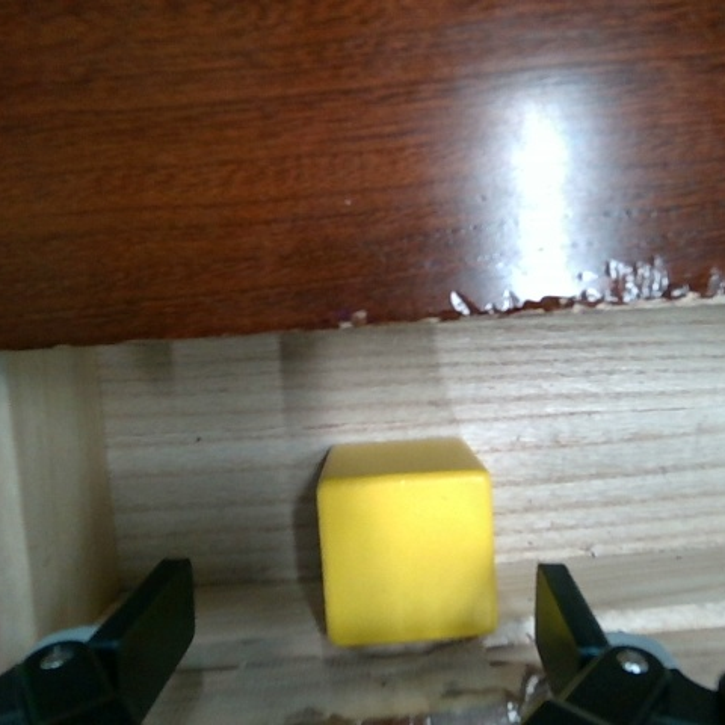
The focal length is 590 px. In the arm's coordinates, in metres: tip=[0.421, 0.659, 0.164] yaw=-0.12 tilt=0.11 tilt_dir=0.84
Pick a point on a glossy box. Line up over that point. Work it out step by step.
Glossy box: at (539, 142)
Where the gripper would land: (370, 570)
Offset right in the image ≈ 0.037 m
Offset up in the image ≈ 0.107 m
Image right, in the arm's axes = (cos(yaw), sin(yaw)) = (cos(-0.12), sin(-0.12)) = (0.993, -0.120)
Image up, in the arm's axes = (-sin(yaw), cos(yaw)) = (0.120, 0.993)
Move = offset right × image right + offset up × image up = 0.037 × (0.993, -0.120) + 0.107 × (0.120, 0.993) = (0.050, 0.102) m
Target = tip + move = (0.421, 0.659) + (0.050, 0.102) = (0.471, 0.761) m
Distance to move = √(0.050² + 0.102²) = 0.114 m
Lined up before the move (within 0.02 m)? 0.114 ≥ 0.02, so no
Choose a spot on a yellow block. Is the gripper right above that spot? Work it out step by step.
Yellow block: at (405, 538)
Where the gripper would land: (370, 570)
Offset right in the image ≈ 0.010 m
Offset up in the image ≈ 0.008 m
Image right, in the arm's axes = (cos(yaw), sin(yaw)) = (cos(-0.12), sin(-0.12)) = (0.993, -0.120)
Image up, in the arm's axes = (-sin(yaw), cos(yaw)) = (0.120, 0.993)
Move = offset right × image right + offset up × image up = 0.010 × (0.993, -0.120) + 0.008 × (0.120, 0.993) = (0.011, 0.007) m
Target = tip + move = (0.421, 0.659) + (0.011, 0.007) = (0.432, 0.666) m
Distance to move = √(0.011² + 0.007²) = 0.013 m
Lined up (within 0.02 m)? 0.013 < 0.02, so yes
